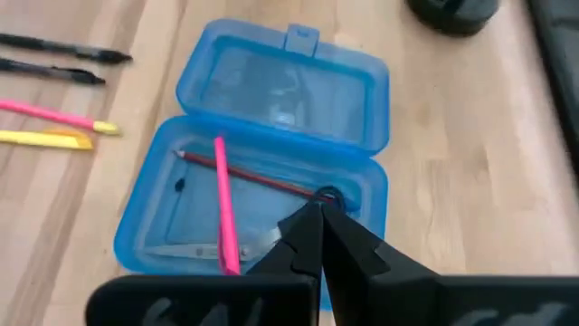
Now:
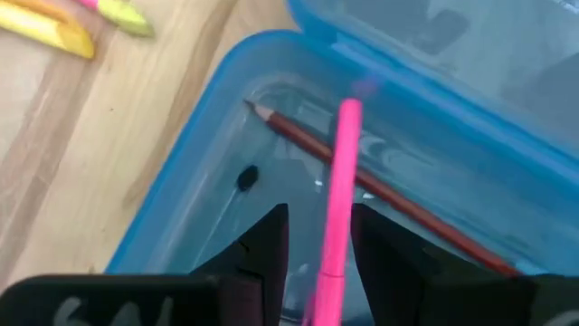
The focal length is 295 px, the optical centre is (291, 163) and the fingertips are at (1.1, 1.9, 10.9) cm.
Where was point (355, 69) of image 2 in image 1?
[214, 124]
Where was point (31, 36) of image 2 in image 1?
[61, 146]
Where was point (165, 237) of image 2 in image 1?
[144, 220]
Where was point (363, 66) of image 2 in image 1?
[218, 123]
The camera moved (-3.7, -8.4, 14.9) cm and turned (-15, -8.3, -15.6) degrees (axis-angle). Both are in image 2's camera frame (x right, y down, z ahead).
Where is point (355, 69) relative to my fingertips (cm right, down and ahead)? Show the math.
Same point in image 1: (214, 124)
Lens distortion: small
Without the rotation = (214, 124) rotated by (15, 8.3, 15.6) degrees = (279, 28)
Disparity in x = 279 - 355 = -76 px
Pixels from centre = 279 - 291 = -12 px
Depth = (focal length × move right - pixels from centre × move ahead) / disparity = (295 × (-3.7) - (-12) × 14.9) / (-76) = (-1091.5 - (-178.8)) / (-76) = -912.7 / (-76) = 12.0 cm
Right of the camera = (x - centre x) × depth / focal length = (355 - 291) × 12.0 / 295 = 2.6 cm
Down from the camera = (y - centre y) × depth / focal length = (69 - 163) × 12.0 / 295 = -3.8 cm
Offset = (right, down, depth) - fingertips = (2.6, -3.8, 12.0) - (1.1, 1.9, 10.9) = (1.5, -5.7, 1.1) cm
Between the fingers? no
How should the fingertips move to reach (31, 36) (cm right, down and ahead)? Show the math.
Same point in image 1: (61, 146)
Lens distortion: small
Without the rotation = (61, 146) rotated by (15, 8.3, 15.6) degrees = (132, 16)
Disparity in x = 132 - 31 = 101 px
Pixels from centre = 132 - 291 = -159 px
Depth = (focal length × move right - pixels from centre × move ahead) / disparity = (295 × (-3.7) - (-159) × 14.9) / 101 = (-1091.5 - (-2369.1)) / 101 = 1277.6 / 101 = 12.6 cm
Right of the camera = (x - centre x) × depth / focal length = (31 - 291) × 12.6 / 295 = -11.1 cm
Down from the camera = (y - centre y) × depth / focal length = (36 - 163) × 12.6 / 295 = -5.4 cm
Offset = (right, down, depth) - fingertips = (-11.1, -5.4, 12.6) - (1.1, 1.9, 10.9) = (-12.2, -7.3, 1.7) cm
Between the fingers? no
